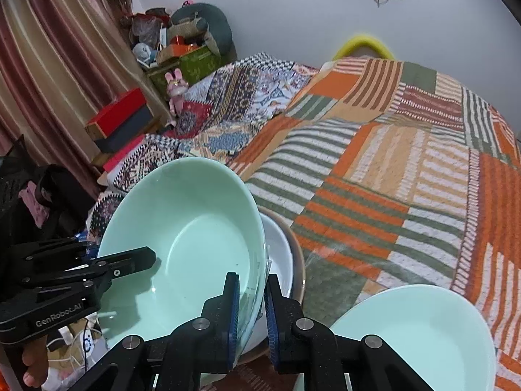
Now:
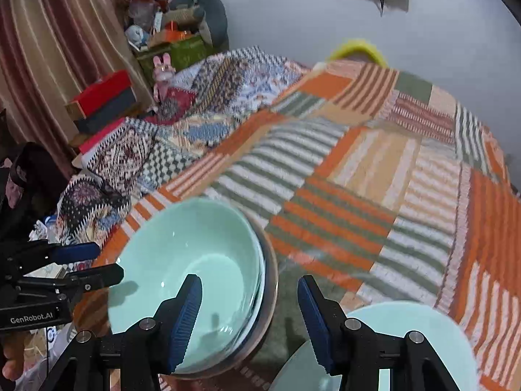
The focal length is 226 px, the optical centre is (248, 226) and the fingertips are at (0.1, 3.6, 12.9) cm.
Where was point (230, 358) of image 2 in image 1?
[261, 345]
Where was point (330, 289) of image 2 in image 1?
[352, 278]
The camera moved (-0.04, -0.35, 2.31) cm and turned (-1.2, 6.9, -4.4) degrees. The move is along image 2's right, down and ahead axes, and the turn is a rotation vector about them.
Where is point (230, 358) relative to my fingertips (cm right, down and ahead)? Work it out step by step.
Match in image 1: (261, 345)
Lens distortion: too large to triangulate
Estimated depth ≈ 12.6 cm
Right of the camera ≈ -1.1 cm
Down from the camera ≈ 8.4 cm
Offset = (right, down, depth) - fingertips = (-1.1, 8.4, 12.6) - (0.1, 3.6, 12.9) = (-1.2, 4.8, -0.3) cm
Between the fingers? no
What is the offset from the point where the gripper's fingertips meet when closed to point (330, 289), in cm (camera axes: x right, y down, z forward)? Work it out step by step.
Match in image 1: (352, 278)
Lens distortion: too large to triangulate
Estimated depth ≈ 18.7 cm
Right of the camera ≈ 7.4 cm
Down from the camera ≈ 5.6 cm
Offset = (right, down, depth) - fingertips = (7.4, 5.6, 18.7) - (0.1, 3.6, 12.9) = (7.3, 2.0, 5.8) cm
Between the fingers? no
